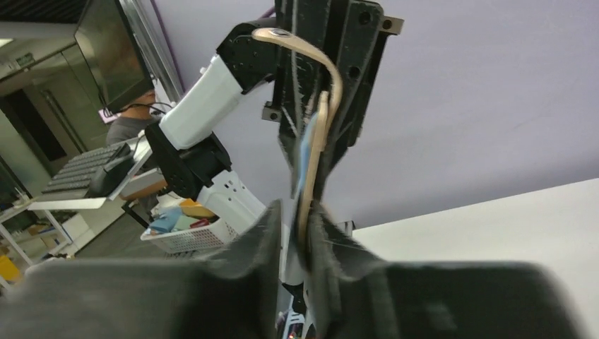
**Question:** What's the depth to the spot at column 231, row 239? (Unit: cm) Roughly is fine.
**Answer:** It's roughly 91 centimetres from the lens.

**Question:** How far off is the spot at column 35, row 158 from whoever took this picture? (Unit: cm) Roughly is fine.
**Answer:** I'd estimate 464 centimetres.

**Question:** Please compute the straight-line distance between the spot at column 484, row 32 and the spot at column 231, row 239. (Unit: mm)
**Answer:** Just about 799 millimetres.

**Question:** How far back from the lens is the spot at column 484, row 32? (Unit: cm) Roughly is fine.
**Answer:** I'd estimate 59 centimetres.

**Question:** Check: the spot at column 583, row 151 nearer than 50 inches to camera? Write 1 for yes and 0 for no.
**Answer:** 1

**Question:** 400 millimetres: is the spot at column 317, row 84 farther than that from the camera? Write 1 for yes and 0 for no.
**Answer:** 0

